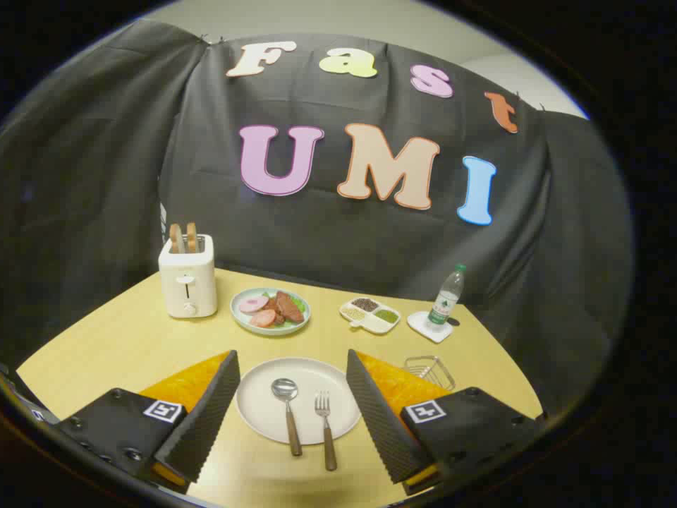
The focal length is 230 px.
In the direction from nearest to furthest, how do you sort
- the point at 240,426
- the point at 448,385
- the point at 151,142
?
1. the point at 240,426
2. the point at 448,385
3. the point at 151,142

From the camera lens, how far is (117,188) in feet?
1.662

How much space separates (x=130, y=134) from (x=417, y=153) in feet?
3.496

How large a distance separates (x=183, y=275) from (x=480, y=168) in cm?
110.1

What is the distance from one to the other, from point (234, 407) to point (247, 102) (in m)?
1.035

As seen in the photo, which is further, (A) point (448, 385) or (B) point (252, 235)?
(B) point (252, 235)

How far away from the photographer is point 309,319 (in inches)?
23.70

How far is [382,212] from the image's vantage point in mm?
818

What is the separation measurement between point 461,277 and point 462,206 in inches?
15.32

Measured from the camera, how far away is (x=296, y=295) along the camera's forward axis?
25.90 inches

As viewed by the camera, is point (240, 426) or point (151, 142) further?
point (151, 142)

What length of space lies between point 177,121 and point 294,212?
0.690 meters

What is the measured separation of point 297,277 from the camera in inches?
34.50

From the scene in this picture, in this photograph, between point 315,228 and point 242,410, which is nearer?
point 242,410

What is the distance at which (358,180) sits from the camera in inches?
30.65

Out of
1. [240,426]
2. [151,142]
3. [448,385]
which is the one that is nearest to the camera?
[240,426]

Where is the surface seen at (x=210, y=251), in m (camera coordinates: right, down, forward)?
(-0.296, -0.009, 0.480)

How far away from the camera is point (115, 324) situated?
1.073 feet

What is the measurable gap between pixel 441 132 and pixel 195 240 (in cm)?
94.8

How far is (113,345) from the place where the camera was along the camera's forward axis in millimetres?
271

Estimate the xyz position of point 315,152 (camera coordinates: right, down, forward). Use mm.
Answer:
(-67, -407, 736)

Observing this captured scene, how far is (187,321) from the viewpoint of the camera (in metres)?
0.455

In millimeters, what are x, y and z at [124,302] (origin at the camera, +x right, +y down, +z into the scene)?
(-582, 150, 419)
